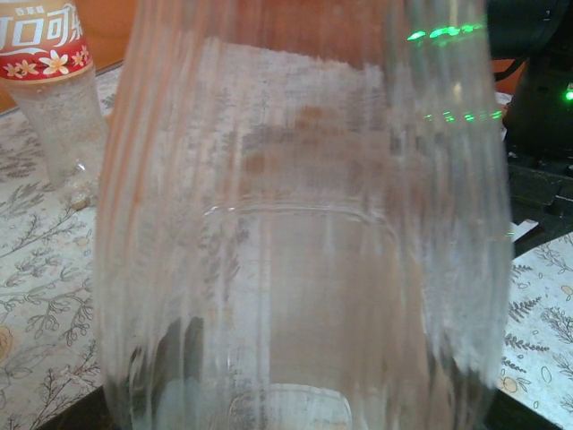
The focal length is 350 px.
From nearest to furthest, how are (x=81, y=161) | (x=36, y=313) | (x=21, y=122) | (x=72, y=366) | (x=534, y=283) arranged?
(x=72, y=366), (x=36, y=313), (x=534, y=283), (x=81, y=161), (x=21, y=122)

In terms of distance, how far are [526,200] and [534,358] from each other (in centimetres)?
10.2

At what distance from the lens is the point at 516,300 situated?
0.832 feet

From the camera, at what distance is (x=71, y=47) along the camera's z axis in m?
0.226

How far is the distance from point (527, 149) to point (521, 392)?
0.148m

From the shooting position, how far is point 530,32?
0.171 m

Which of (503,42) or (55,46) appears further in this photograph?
(55,46)

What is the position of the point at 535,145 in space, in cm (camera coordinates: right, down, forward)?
(15.4, -4.2, 21.4)

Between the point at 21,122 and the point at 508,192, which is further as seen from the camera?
the point at 21,122

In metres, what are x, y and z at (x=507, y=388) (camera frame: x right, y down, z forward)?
(0.132, 0.104, 0.207)

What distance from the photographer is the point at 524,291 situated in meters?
0.260

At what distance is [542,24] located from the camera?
0.169 meters

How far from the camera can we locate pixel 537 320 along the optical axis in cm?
24.2

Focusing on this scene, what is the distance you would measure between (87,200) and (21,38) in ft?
0.476

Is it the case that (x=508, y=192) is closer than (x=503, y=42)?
No

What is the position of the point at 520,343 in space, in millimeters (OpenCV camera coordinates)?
(155, 86, 229)

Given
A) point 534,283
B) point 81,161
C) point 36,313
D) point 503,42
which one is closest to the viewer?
point 503,42

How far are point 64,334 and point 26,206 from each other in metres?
0.149

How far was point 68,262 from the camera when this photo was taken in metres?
0.262

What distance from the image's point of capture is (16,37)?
0.668 feet

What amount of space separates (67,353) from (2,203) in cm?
18.0

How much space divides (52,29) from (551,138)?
0.309 metres

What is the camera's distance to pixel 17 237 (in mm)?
278
